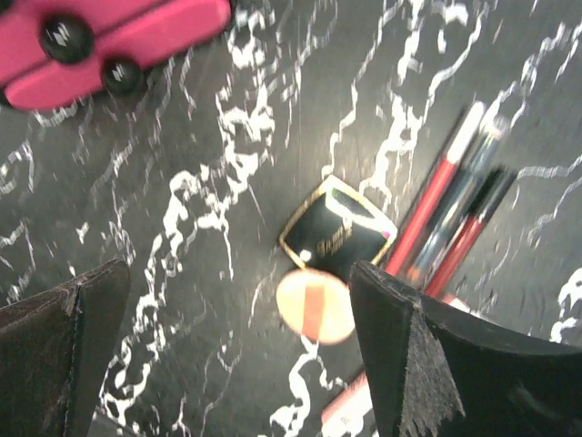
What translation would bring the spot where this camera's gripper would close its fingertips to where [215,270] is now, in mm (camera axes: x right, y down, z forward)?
(-39, 22, 159)

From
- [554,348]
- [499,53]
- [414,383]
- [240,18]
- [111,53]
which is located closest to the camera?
[554,348]

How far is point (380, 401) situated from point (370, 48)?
0.249m

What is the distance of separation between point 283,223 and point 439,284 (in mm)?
117

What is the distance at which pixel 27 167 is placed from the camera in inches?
12.75

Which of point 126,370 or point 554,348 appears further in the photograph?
point 126,370

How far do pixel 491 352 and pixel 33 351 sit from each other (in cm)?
8.9

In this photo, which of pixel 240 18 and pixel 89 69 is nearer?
pixel 89 69

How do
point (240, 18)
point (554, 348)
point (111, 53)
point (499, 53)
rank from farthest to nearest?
point (240, 18) → point (499, 53) → point (111, 53) → point (554, 348)

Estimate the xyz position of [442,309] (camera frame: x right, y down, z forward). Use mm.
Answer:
(36, 22, 98)

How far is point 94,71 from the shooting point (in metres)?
0.275

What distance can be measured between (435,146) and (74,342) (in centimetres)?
25.9

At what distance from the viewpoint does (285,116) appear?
0.977 feet

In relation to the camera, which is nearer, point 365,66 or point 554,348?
point 554,348

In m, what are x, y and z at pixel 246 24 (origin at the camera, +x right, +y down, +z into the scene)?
(-0.034, -0.148, 0.300)

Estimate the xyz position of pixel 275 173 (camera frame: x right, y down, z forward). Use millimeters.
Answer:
(-12, -34, 299)

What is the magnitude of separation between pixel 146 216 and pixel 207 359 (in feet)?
0.410

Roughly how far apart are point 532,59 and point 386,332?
10.09 inches

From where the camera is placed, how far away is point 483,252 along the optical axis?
284 millimetres

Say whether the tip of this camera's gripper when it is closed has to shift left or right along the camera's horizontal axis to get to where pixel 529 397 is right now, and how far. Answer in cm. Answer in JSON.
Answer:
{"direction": "right", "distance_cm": 5.4}

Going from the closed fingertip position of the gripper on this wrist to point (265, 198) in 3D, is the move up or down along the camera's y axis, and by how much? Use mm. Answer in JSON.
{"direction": "up", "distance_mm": 34}

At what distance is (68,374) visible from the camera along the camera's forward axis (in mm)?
97

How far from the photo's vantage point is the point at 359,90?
0.291 metres

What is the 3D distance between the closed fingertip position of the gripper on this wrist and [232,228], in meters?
0.159

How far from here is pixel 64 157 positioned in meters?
0.320

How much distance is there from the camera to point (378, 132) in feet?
0.953

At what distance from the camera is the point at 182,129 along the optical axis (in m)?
0.307
